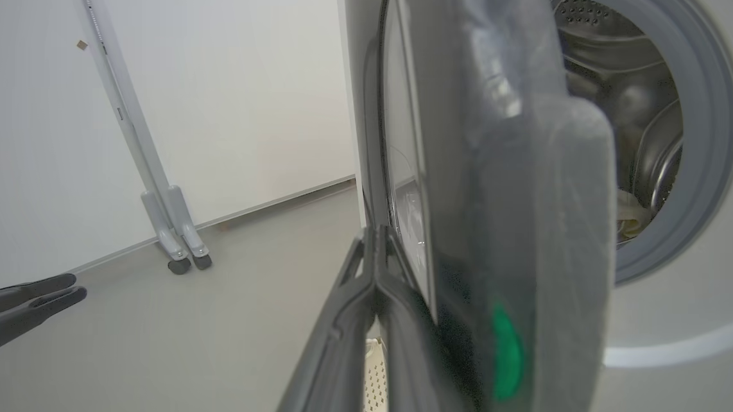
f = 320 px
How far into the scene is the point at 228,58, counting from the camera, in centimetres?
The camera is 106.6cm from the point at 228,58.
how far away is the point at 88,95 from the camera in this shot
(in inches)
36.2in or so.
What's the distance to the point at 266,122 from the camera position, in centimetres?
Depth: 122.1cm.
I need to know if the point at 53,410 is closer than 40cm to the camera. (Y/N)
N.
